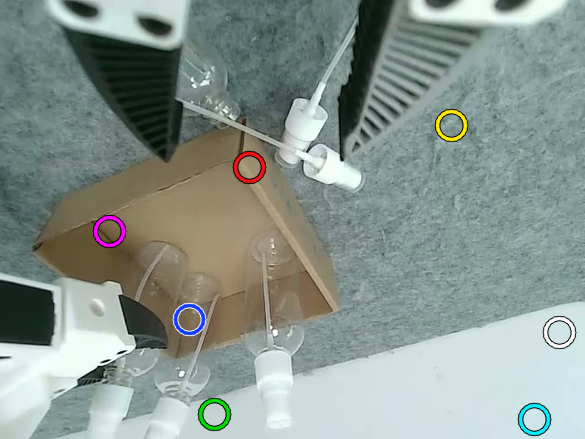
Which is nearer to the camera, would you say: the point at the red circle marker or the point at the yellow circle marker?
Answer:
point at the red circle marker
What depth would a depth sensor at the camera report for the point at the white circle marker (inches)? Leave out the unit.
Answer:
16.1
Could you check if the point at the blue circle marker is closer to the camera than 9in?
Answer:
no
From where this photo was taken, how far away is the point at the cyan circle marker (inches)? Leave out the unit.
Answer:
14.4
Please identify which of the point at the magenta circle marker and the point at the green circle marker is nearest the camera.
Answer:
point at the magenta circle marker
